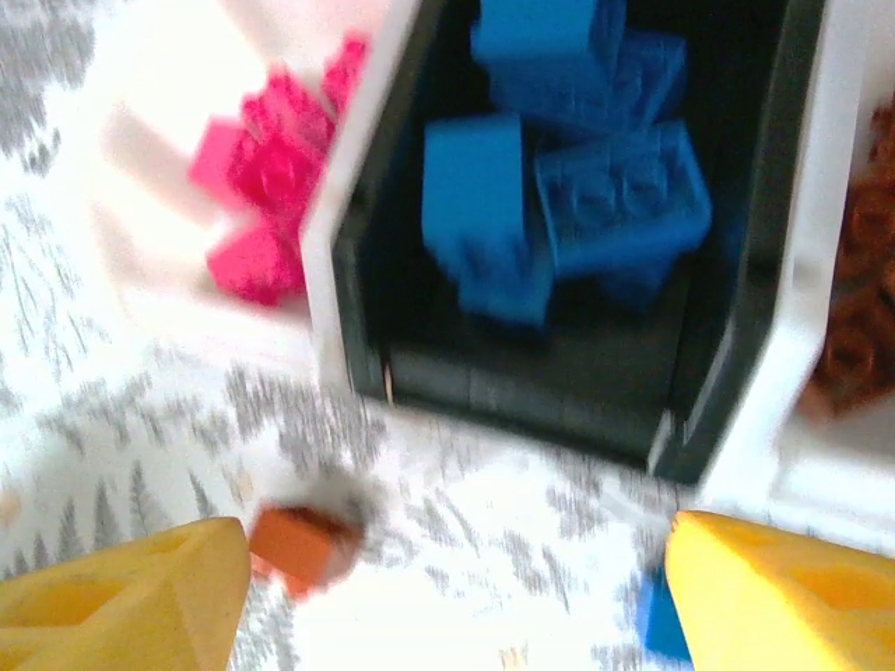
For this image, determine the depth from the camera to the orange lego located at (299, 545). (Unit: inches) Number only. 7.5
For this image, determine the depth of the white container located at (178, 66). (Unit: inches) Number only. 9.0
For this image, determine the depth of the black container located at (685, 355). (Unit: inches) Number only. 6.9
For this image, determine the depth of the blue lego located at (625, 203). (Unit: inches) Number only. 6.8
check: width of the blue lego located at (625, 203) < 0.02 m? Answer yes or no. no
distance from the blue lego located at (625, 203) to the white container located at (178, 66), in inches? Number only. 7.6
